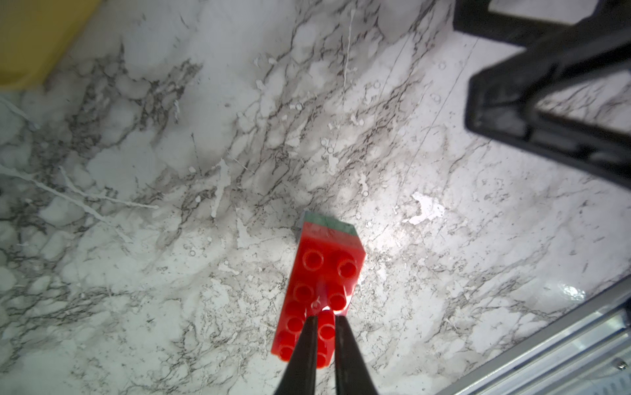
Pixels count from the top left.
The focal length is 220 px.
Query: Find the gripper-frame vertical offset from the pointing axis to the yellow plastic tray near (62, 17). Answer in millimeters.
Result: It's 125 mm up.
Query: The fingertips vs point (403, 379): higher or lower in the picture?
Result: The fingertips are higher in the picture.
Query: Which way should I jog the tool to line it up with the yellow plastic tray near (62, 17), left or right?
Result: Hmm, left.
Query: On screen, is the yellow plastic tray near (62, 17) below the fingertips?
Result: No.
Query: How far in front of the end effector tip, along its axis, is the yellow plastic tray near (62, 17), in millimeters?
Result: 126 mm in the pointing direction.
